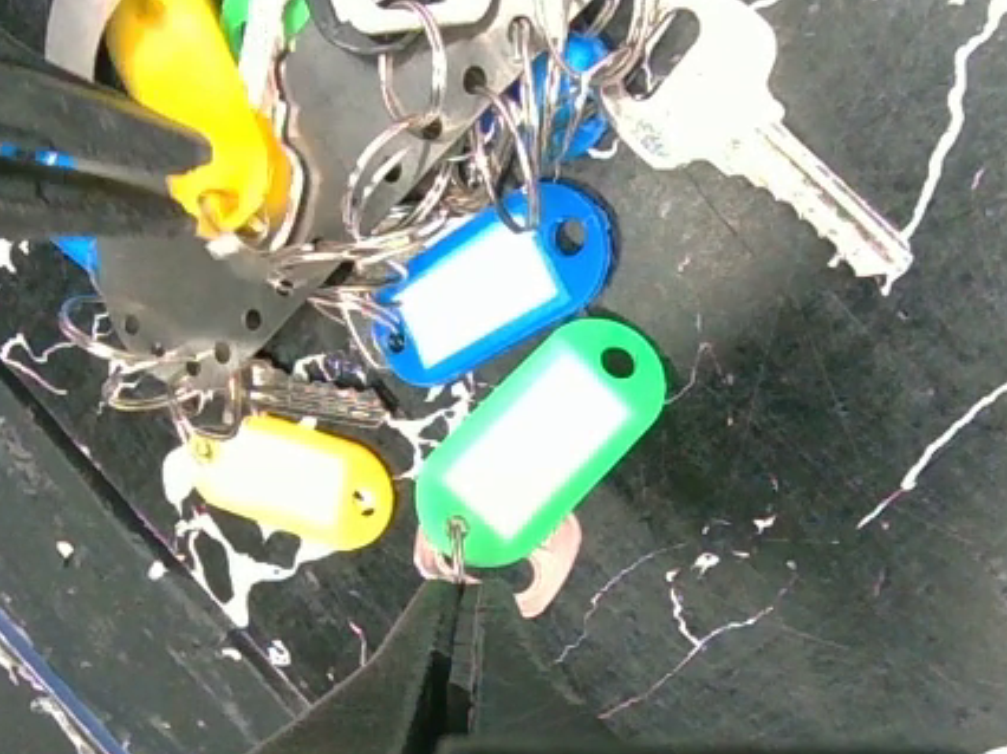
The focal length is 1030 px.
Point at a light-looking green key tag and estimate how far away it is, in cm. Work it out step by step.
Position in the image: (523, 457)
Opposite edges: (436, 546), (643, 339)
Span in the image = √((643 - 436)² + (546 - 339)²) = 293 px
True span ≈ 4.8 cm
Distance from the camera = focal length × true span / span in the image = 1030 × 4.8 / 293 = 16.9 cm
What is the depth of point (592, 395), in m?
0.16
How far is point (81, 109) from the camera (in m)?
0.13
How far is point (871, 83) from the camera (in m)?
0.14
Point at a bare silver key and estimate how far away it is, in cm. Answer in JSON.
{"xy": [710, 114], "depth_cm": 15.3}
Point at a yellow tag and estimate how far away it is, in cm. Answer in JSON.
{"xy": [287, 473], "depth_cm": 20.9}
